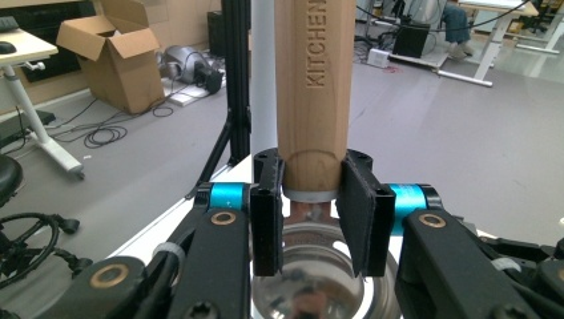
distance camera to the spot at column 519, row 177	1.63 metres
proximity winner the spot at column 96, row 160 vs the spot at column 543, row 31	the spot at column 96, row 160
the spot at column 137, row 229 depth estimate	1.19 metres
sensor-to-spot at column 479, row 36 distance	3.69 metres
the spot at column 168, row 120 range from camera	1.89 metres
